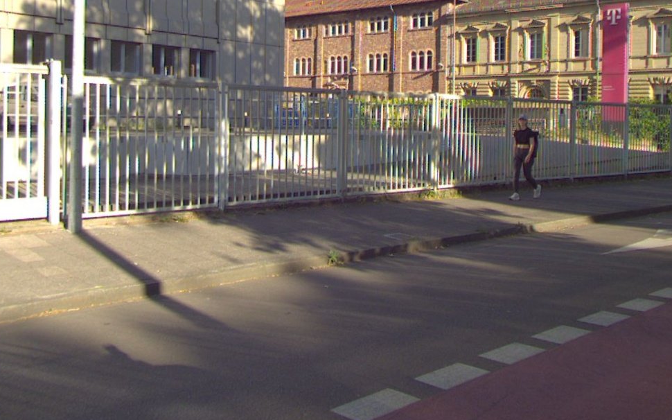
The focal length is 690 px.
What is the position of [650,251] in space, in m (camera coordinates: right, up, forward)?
(3.87, -0.46, 9.09)

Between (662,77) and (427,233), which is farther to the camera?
(662,77)

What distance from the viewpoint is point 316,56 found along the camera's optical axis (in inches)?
2643

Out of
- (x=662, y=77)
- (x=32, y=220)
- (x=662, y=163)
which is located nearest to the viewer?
(x=32, y=220)

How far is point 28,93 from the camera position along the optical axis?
8266 millimetres

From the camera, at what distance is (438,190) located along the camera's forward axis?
1354 centimetres

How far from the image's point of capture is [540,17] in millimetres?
53243

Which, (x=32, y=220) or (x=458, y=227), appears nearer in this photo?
(x=32, y=220)

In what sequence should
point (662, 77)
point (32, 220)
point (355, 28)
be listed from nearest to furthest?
point (32, 220) → point (662, 77) → point (355, 28)

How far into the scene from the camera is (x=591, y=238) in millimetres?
10078

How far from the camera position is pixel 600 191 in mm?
15303

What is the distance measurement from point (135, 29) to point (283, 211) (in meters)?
23.6

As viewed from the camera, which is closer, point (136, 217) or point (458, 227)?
point (136, 217)

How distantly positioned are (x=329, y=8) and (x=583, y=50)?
23881 mm

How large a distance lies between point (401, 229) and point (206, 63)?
91.5 feet

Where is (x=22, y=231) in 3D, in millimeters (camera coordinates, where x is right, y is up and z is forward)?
(-3769, -264, 8035)

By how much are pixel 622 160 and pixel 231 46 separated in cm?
2273

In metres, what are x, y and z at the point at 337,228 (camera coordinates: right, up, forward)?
(0.01, -0.23, 9.56)

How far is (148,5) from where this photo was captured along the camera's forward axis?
3129cm

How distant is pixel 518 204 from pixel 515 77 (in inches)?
1759

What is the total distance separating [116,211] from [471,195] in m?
7.40

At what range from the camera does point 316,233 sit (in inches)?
359

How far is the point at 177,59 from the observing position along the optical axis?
3351 cm
